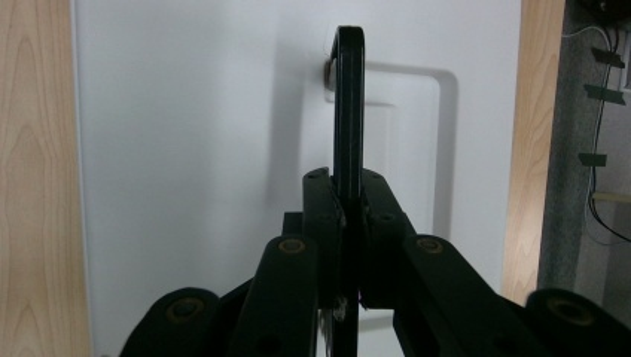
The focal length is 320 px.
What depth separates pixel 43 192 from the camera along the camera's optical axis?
0.226 metres

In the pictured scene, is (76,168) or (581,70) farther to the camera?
(581,70)

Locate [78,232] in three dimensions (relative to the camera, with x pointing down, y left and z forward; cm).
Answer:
(4.0, 17.3, 23.4)

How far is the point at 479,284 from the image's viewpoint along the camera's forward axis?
60mm

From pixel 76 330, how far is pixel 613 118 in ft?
5.386

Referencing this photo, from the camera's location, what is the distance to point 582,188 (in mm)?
1183

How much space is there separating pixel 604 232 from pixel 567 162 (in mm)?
338

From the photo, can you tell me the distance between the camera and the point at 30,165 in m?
0.223

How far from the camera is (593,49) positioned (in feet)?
3.739

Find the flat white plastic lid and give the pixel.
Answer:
(201, 149)

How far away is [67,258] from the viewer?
233 millimetres

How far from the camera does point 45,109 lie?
0.223 metres

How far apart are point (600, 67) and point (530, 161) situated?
1206 mm

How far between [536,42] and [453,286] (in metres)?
0.372

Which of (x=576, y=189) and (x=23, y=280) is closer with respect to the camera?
(x=23, y=280)

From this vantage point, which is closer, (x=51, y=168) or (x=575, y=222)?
(x=51, y=168)

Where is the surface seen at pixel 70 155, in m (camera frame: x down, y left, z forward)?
(-0.016, 0.174, 0.229)

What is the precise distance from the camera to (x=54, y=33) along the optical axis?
0.726 ft
